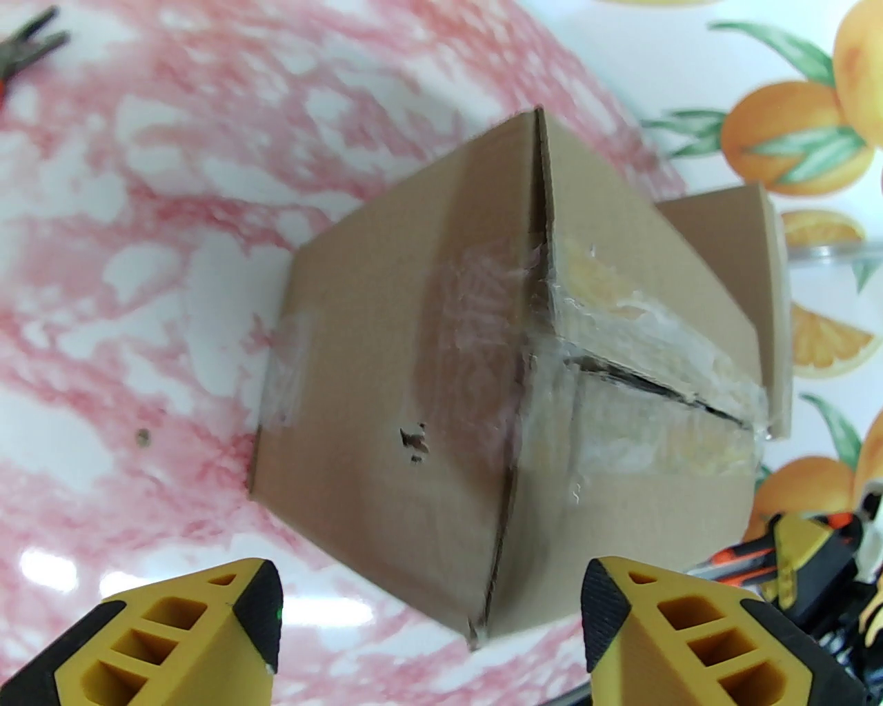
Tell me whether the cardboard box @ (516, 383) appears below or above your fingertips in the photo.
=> above
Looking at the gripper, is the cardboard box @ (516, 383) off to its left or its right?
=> right
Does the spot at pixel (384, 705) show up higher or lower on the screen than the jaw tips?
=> lower
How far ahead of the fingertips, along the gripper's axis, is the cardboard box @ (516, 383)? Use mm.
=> 23
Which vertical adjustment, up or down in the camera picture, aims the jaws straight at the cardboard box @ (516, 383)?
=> up
